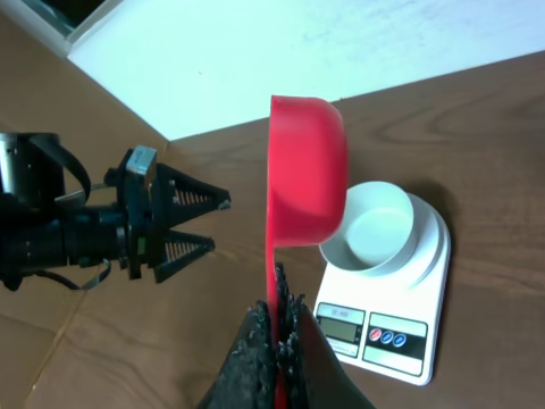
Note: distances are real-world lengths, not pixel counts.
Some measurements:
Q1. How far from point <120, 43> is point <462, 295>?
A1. Approx. 82.1 cm.

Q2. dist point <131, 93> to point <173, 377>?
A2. Approx. 72.6 cm.

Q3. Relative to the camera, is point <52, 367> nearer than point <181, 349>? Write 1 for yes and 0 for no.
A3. 0

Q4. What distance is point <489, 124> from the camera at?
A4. Approx. 49.4 cm.

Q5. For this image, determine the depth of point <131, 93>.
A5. Approx. 97.9 cm.

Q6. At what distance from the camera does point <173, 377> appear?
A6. Approx. 60.7 cm.

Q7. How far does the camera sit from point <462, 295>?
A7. Approx. 40.5 cm.

